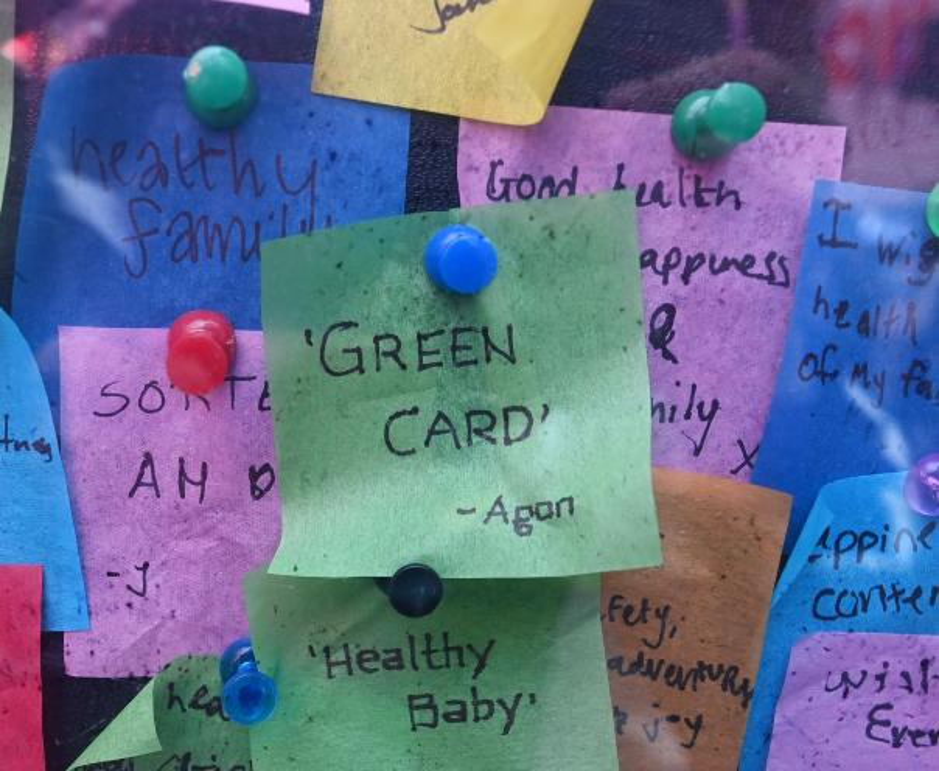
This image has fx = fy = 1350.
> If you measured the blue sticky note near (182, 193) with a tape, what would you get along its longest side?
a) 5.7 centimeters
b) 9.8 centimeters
a)
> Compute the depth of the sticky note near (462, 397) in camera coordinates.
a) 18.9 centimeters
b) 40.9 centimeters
a)
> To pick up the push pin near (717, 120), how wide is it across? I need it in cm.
0.9 centimeters
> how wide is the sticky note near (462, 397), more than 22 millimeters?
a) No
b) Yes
b)
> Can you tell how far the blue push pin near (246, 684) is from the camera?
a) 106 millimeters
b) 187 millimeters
b)
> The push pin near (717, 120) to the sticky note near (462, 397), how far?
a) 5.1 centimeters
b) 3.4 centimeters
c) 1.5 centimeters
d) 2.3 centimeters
a)
